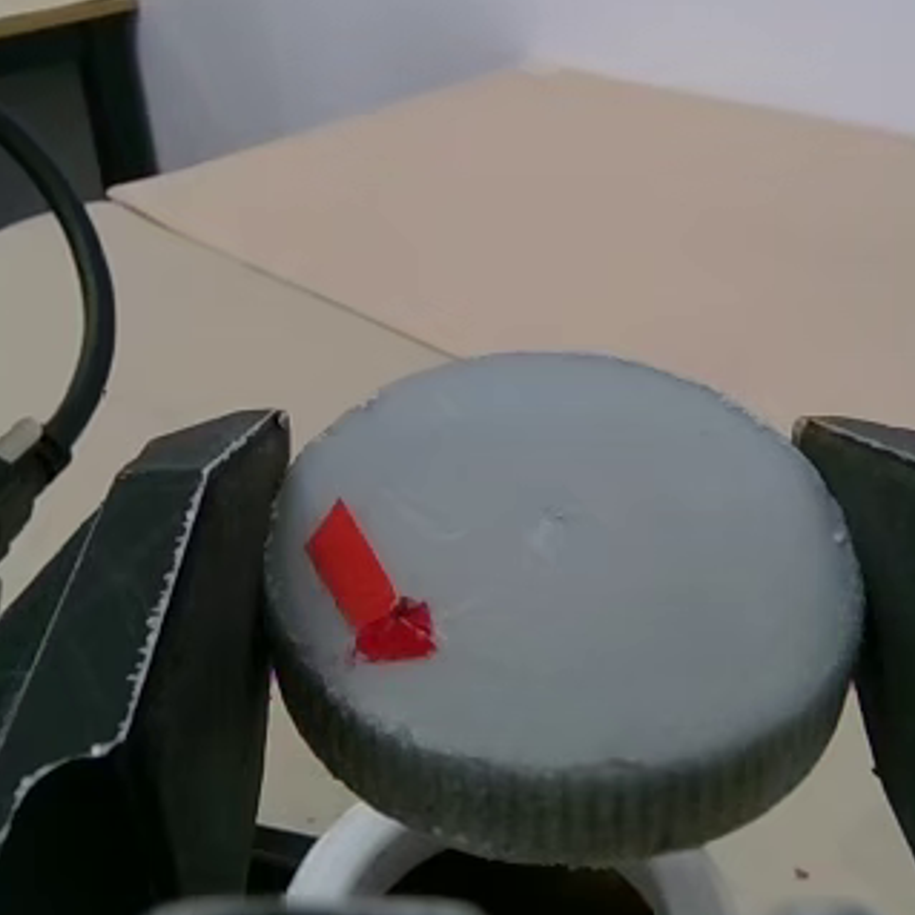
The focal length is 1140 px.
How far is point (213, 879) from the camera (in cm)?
7.0
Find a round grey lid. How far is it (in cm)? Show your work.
Location: (563, 586)
Endpoints: (271, 609), (861, 609)
Apparent size = 861 - 271 = 590 px
Real size ≈ 4.3 cm
Distance = focal length * real size / apparent size = 1140 * 4.3 / 590 = 8.3 cm
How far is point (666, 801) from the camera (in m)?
0.072
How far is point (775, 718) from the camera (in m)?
0.075
